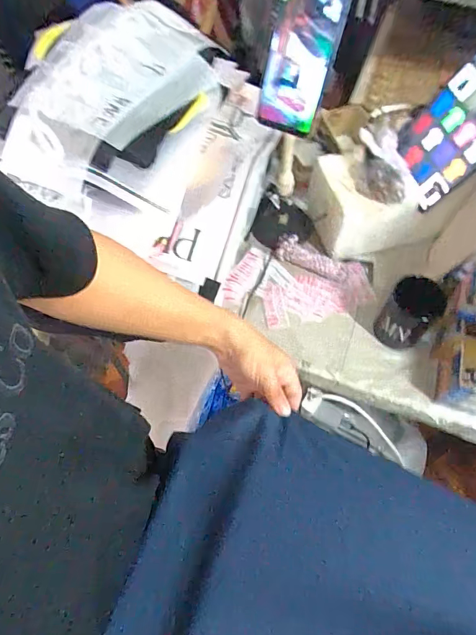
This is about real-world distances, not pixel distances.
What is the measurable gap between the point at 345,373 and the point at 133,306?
1.183ft

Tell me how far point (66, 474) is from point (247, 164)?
44.6 centimetres

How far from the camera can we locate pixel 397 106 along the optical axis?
1051 mm

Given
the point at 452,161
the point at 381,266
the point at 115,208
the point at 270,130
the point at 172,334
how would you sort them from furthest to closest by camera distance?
the point at 381,266, the point at 452,161, the point at 270,130, the point at 115,208, the point at 172,334

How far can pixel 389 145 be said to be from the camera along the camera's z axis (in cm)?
65.0

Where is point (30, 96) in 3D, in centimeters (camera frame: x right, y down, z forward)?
(-25.1, -26.1, 53.4)

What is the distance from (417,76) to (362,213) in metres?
0.847

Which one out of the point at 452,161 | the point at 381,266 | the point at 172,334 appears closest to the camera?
the point at 172,334

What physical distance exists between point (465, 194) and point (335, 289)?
0.251 metres

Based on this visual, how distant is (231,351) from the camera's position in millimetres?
460

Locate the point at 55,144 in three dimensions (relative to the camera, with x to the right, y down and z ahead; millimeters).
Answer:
(-209, -193, 497)

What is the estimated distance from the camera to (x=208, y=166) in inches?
22.62

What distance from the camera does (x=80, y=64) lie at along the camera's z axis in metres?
0.540

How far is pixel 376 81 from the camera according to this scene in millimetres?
1144

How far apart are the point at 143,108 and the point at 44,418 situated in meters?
0.377

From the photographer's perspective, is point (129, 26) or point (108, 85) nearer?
point (108, 85)

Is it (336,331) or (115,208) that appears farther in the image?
(336,331)

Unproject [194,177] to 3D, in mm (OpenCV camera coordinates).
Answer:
(-56, -182, 562)

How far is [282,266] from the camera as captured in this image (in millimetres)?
732

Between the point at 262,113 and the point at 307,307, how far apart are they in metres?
0.295

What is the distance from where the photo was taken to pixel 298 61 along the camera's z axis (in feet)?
1.709

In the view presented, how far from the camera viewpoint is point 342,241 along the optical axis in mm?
693

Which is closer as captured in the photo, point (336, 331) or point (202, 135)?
point (202, 135)
